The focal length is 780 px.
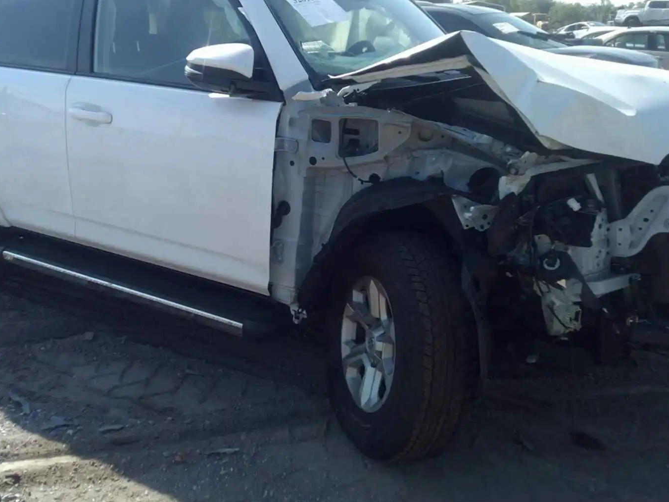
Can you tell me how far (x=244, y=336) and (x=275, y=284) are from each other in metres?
0.28

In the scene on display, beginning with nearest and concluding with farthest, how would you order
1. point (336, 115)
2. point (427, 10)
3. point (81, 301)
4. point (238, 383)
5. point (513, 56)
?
point (513, 56)
point (336, 115)
point (238, 383)
point (81, 301)
point (427, 10)

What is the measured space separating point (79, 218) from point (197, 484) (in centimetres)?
173

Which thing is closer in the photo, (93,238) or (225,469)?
(225,469)

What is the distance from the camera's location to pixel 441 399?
9.82ft

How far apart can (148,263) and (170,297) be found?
381 millimetres

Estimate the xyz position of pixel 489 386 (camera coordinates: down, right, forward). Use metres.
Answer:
(0.58, 0.66, 3.39)

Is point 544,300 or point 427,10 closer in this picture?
point 544,300

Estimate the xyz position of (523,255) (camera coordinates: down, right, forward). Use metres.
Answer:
(0.01, 0.71, 2.95)

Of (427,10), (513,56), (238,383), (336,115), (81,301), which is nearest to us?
(513,56)

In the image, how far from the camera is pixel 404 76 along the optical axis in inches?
117

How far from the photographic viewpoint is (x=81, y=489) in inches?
127

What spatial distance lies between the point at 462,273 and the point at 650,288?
2.34ft

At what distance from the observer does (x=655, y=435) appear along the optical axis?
3593 mm

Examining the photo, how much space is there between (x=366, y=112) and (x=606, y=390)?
191 cm

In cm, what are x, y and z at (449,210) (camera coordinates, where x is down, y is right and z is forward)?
(-16, 44, 303)

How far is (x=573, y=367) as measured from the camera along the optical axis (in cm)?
364

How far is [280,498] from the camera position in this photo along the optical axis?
3.15 m

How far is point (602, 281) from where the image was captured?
115 inches

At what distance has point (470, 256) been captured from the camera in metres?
2.96

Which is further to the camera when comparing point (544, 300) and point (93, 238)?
point (93, 238)

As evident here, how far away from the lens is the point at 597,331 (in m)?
2.96

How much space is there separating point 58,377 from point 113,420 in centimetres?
59
